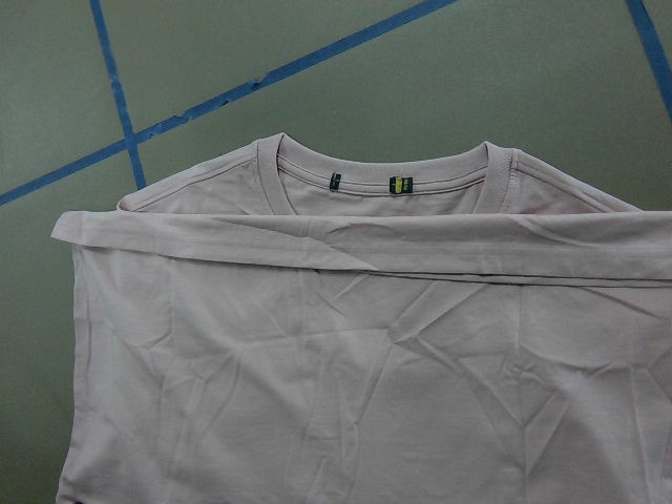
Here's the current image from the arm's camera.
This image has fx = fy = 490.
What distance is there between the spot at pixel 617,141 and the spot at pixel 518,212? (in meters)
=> 0.076
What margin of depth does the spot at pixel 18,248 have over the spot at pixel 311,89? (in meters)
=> 0.077
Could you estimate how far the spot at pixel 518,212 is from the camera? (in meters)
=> 0.331
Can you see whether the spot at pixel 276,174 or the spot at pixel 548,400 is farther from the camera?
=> spot at pixel 276,174
